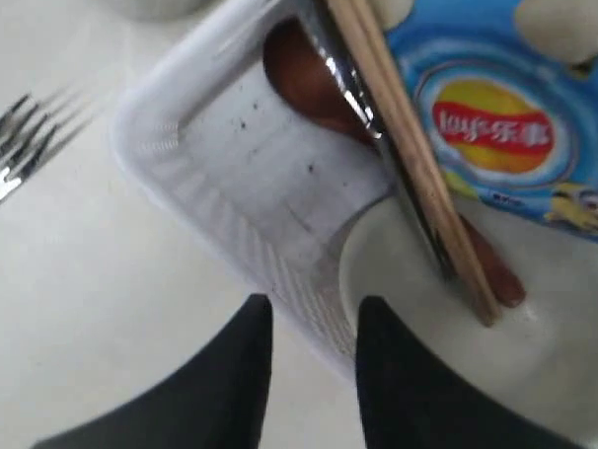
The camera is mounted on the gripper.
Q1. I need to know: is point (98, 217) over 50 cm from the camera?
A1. no

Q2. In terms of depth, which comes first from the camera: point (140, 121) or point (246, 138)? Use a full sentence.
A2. Of point (140, 121) and point (246, 138), the shallower in depth is point (140, 121).

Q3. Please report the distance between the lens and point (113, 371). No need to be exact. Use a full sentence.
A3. Point (113, 371) lies at roughly 24 cm from the camera.

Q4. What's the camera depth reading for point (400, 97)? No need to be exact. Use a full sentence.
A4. Point (400, 97) has a depth from the camera of 16 cm.

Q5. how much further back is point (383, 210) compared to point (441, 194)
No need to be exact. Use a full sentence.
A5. Along the optical axis, point (383, 210) lies beyond point (441, 194) by 4 cm.

